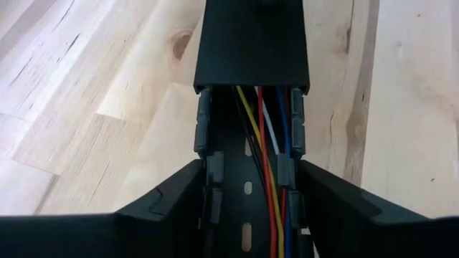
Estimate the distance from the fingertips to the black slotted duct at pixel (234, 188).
14mm
